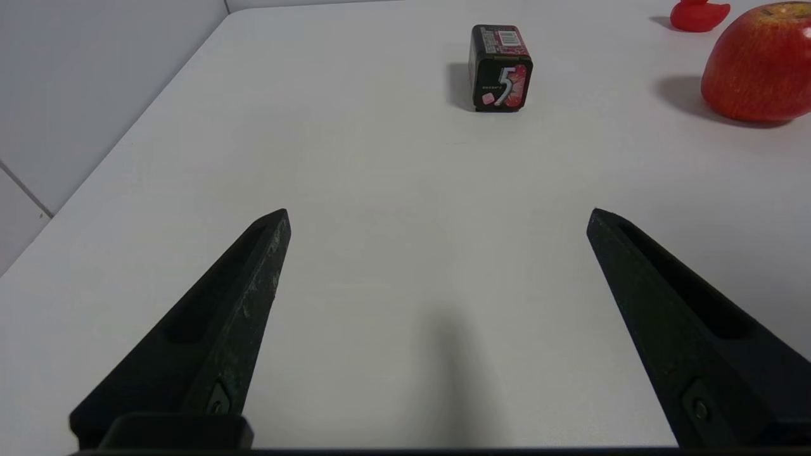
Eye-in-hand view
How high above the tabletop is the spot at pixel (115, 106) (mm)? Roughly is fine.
16 mm.
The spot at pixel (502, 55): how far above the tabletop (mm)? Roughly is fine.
45 mm.
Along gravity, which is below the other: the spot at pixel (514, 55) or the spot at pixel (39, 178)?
The spot at pixel (39, 178).
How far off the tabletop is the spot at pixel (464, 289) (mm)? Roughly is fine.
0 mm.
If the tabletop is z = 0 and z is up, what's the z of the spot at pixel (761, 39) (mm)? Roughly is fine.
56 mm.
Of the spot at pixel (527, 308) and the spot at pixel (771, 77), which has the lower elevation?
The spot at pixel (527, 308).
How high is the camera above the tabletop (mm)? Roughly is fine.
179 mm.
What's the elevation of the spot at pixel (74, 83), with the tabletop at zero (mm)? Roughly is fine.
49 mm.
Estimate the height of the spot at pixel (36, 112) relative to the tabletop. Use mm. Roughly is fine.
50 mm.
